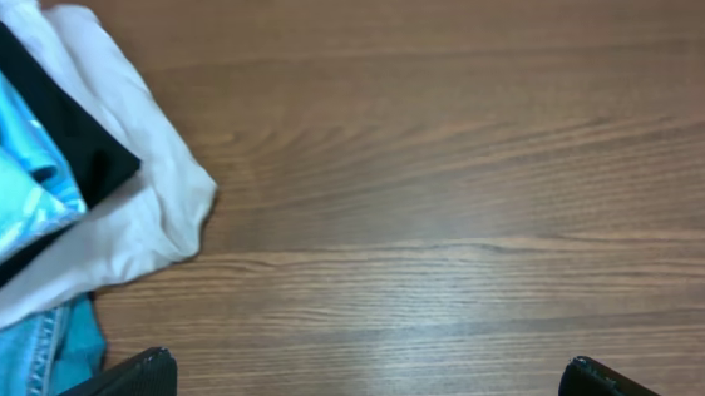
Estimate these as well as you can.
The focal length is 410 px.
(1) How far ahead of the fingertips, in the direction they point, is the cloth at pixel (137, 233) in mm? No need to be exact. Tell me briefly.
Solution: About 215 millimeters, forward only.
(2) how much left or right till im lined up with the cloth at pixel (137, 233)
(in mm) No need to be exact. Tell me briefly.
Solution: Just about 186 millimeters left.
